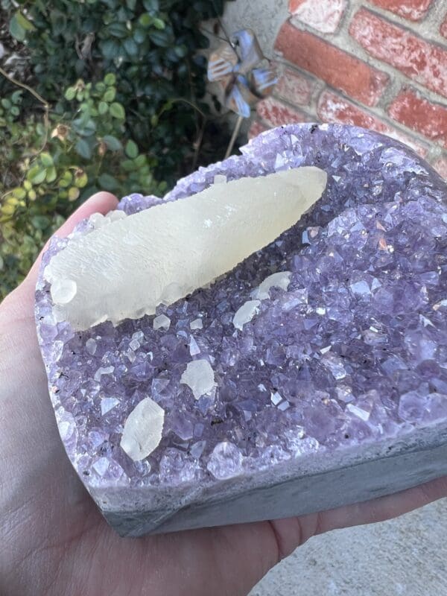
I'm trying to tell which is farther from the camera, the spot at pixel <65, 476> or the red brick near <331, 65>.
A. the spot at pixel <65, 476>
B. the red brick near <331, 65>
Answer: B. the red brick near <331, 65>
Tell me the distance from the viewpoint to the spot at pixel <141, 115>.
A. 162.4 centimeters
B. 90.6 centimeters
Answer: A. 162.4 centimeters
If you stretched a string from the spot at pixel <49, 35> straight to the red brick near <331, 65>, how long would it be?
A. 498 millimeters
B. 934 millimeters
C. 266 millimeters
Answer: A. 498 millimeters
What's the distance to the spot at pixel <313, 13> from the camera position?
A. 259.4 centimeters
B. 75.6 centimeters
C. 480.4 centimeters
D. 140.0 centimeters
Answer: D. 140.0 centimeters
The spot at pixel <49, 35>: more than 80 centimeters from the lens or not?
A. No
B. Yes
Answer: B. Yes
